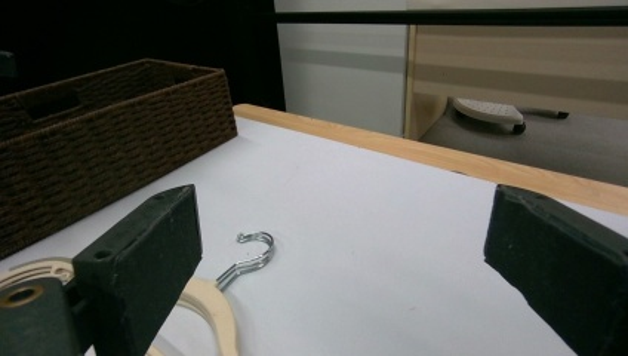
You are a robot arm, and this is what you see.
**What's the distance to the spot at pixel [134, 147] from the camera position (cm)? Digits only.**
44.8

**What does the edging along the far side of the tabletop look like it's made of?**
It looks like light-coloured wood.

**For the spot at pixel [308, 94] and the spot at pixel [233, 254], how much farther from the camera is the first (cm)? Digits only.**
144.6

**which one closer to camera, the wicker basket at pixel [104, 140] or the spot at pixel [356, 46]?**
wicker basket at pixel [104, 140]

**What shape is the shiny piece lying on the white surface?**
It is a thin stem that curves round into an open hook.

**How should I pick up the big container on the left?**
Grip its rim or handle opening.

